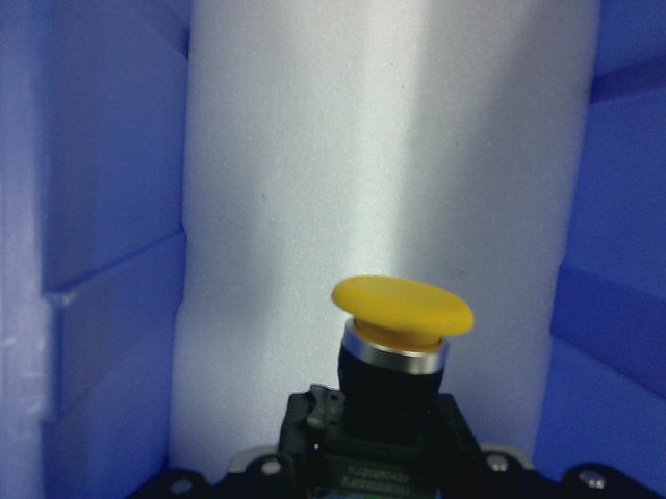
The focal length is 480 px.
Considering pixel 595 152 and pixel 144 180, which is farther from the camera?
pixel 595 152

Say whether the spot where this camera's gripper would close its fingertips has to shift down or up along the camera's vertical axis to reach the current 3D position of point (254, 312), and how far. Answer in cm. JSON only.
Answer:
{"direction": "up", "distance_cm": 2.9}

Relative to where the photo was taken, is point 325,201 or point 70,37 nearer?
point 70,37

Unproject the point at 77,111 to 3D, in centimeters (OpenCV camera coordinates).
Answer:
(-6.0, -3.2, 11.2)

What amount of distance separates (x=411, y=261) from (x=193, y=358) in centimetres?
10.8

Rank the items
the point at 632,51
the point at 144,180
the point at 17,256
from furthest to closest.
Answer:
the point at 632,51
the point at 144,180
the point at 17,256

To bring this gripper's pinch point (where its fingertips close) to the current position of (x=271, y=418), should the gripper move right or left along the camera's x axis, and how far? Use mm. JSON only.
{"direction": "left", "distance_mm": 42}

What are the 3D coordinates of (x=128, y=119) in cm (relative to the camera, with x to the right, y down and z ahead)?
(-6.1, -3.9, 14.3)

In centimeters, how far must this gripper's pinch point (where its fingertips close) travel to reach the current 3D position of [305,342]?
6.9

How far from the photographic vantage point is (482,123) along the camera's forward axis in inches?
8.35

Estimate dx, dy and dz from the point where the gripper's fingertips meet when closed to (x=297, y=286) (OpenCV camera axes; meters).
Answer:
(-0.029, -0.041, 0.058)

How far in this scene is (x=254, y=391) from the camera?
224 mm

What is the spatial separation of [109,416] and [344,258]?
0.367 ft

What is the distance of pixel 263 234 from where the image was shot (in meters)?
0.214

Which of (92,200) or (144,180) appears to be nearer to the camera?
(92,200)

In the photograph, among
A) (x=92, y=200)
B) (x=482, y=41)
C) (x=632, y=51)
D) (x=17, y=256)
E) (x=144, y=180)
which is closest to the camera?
(x=17, y=256)

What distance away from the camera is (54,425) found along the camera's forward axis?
11.3cm

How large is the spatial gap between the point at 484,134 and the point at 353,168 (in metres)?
0.060

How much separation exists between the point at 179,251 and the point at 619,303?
17.6cm

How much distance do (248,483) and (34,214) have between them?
75 millimetres

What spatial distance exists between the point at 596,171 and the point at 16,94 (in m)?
0.204

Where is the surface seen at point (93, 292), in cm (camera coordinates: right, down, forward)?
(-6.3, 1.1, 12.5)

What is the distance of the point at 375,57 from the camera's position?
0.206 meters

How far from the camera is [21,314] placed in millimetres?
104

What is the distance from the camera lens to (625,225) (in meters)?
0.185

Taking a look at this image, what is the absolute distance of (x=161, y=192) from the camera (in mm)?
180

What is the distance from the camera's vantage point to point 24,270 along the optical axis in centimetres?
10.3
